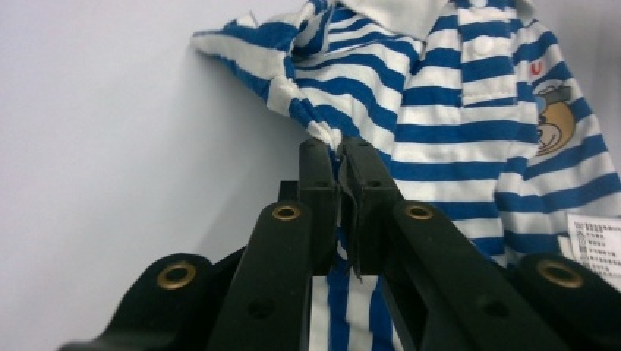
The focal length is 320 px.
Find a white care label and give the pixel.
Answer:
(596,242)

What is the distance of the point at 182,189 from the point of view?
15.7cm

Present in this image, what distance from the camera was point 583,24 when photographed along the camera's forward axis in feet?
0.82

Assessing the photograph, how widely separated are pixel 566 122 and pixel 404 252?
195 mm

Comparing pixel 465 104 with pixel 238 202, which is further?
pixel 465 104

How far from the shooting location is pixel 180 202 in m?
0.15

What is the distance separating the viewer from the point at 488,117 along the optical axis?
0.620ft

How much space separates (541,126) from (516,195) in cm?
6.0

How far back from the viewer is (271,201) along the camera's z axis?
161 millimetres

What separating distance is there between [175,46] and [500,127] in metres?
0.20

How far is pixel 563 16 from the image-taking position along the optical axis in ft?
0.82

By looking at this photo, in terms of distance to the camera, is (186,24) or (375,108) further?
(186,24)

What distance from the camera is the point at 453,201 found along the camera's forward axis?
16.8 centimetres

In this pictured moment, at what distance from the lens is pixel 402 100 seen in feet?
0.63

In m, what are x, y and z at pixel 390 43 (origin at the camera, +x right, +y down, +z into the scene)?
(0.050, -0.084, 0.201)

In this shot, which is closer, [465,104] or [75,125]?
[75,125]

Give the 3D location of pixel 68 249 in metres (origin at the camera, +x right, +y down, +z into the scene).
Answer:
(-0.107, 0.033, 0.139)

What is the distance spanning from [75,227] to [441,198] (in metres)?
0.18
